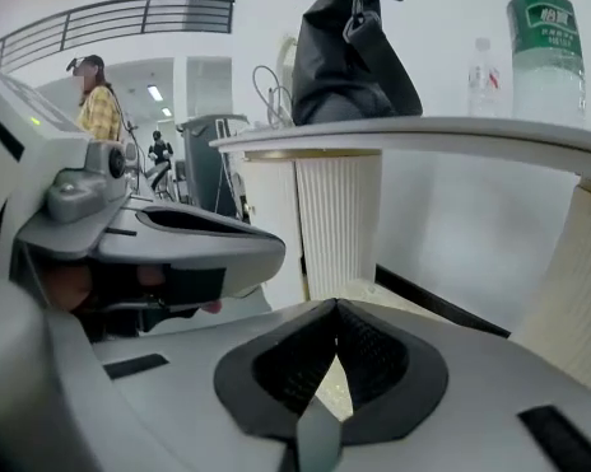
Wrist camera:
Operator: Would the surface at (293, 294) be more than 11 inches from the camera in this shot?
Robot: Yes.
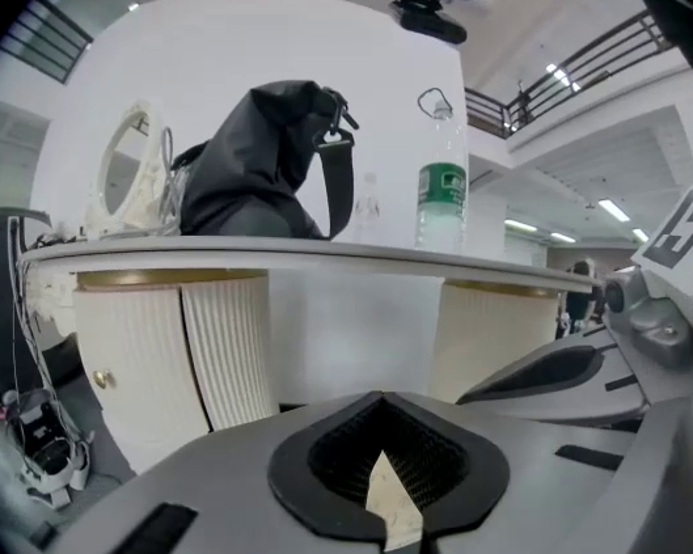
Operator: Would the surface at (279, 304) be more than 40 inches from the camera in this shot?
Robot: No.
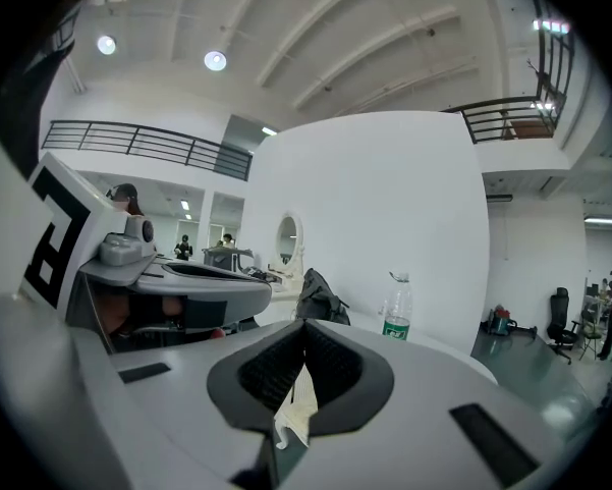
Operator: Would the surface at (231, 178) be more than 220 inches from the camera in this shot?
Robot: No.
